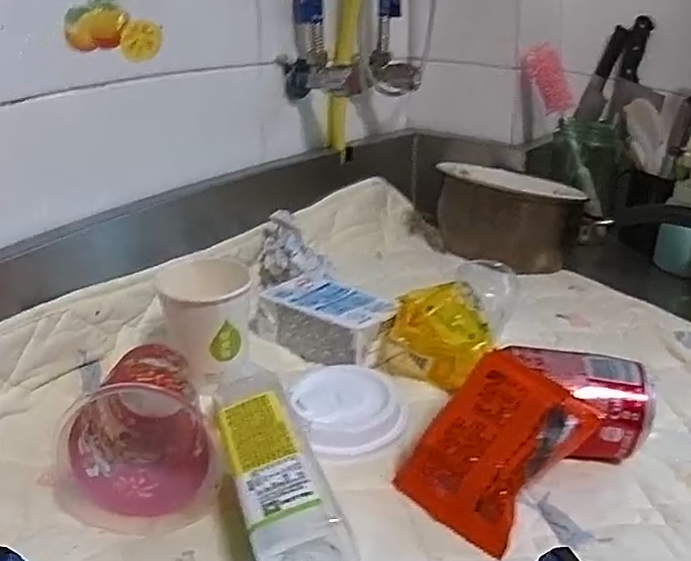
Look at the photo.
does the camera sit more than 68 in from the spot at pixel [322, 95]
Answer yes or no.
no

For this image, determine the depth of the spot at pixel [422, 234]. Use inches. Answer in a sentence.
Seen from the camera, the spot at pixel [422, 234] lies at a depth of 30.9 in.

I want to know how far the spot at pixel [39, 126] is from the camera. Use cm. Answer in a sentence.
The estimated depth of the spot at pixel [39, 126] from the camera is 41.5 cm.

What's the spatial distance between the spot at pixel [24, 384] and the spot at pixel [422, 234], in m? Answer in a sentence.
The real-world distance between the spot at pixel [24, 384] and the spot at pixel [422, 234] is approximately 0.524 m.

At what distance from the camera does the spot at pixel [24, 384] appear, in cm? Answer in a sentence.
The spot at pixel [24, 384] lies at roughly 39.7 cm from the camera.

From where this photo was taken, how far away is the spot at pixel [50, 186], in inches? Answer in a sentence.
The spot at pixel [50, 186] appears at a camera distance of 17.2 in.

